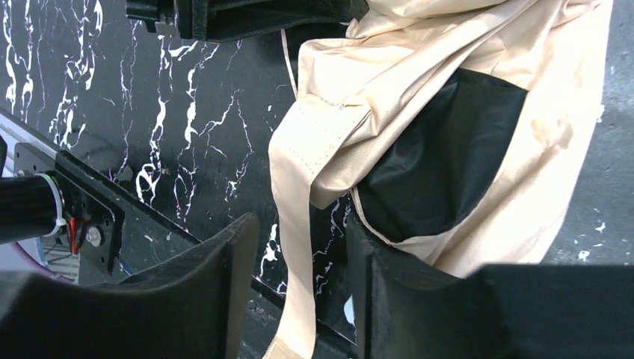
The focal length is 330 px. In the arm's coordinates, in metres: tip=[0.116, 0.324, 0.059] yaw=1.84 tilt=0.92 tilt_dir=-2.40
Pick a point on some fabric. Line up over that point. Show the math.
Fabric: at (527, 41)
Where the gripper would land: (300, 221)
Offset right in the image ≈ 0.086 m
Offset up in the image ≈ 0.072 m
Image right, in the arm's axes = (cos(yaw), sin(yaw)) = (cos(1.84), sin(1.84)) = (-0.266, 0.964)
Image up, in the arm's axes = (-sin(yaw), cos(yaw)) = (-0.964, -0.266)
Move = offset right * image right + offset up * image up = 0.086 * (-0.266, 0.964) + 0.072 * (-0.964, -0.266) = (-0.092, 0.064) m
Target = tip + move = (0.116, 0.324) + (-0.092, 0.064) = (0.024, 0.388) m
Distance to move = sqrt((-0.092)^2 + 0.064^2) = 0.112 m
Already lined up (within 0.02 m)? 0.112 >= 0.02, so no
